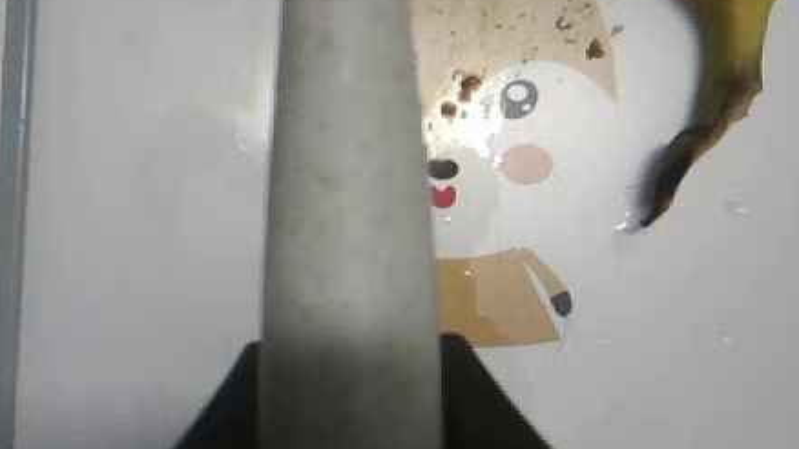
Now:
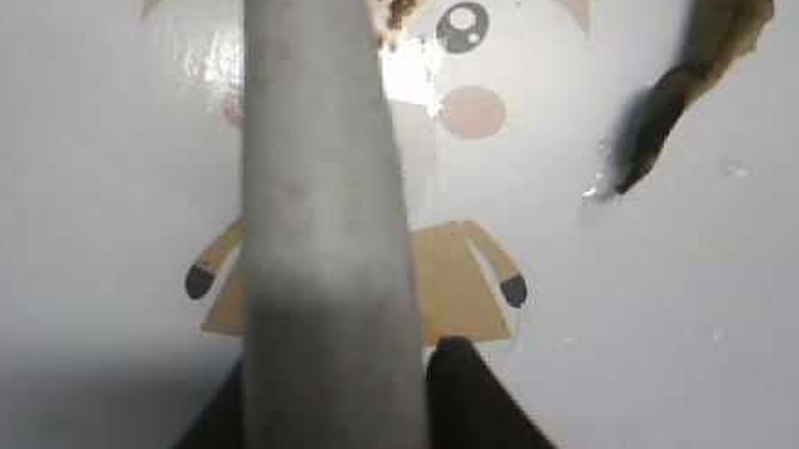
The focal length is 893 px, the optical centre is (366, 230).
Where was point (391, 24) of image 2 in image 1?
[462, 98]
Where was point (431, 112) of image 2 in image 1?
[494, 164]
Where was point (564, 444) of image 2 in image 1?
[603, 427]
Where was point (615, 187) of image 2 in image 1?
[641, 222]
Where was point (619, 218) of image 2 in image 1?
[644, 246]
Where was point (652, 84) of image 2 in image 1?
[667, 143]
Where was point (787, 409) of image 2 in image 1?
[783, 400]
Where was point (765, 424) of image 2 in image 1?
[765, 412]
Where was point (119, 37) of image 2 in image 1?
[256, 110]
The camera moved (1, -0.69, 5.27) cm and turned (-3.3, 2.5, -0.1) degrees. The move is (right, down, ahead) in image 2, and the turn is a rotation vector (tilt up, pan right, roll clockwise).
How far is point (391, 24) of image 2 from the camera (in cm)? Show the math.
Same point in image 1: (462, 98)
Lens distortion: small
With the camera's turn undone = (462, 98) rotated by (3.3, -2.5, 0.1) degrees = (424, 46)
Disparity in x = 424 - 391 = 33 px
Pixels from centre = 424 - 366 = 58 px
Depth = (focal length × move right - pixels from centre × move ahead) / disparity = (893 × 1 - 58 × 5.27) / 33 = (893 - 305.66) / 33 = 587.34 / 33 = 17.8 cm
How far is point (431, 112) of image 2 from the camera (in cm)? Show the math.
Same point in image 1: (494, 164)
Lens distortion: small
With the camera's turn undone = (494, 164) rotated by (3.3, -2.5, 0.1) degrees = (455, 113)
Disparity in x = 455 - 431 = 24 px
Pixels from centre = 455 - 366 = 89 px
Depth = (focal length × move right - pixels from centre × move ahead) / disparity = (893 × 1 - 89 × 5.27) / 24 = (893 - 469.03) / 24 = 423.97 / 24 = 17.7 cm
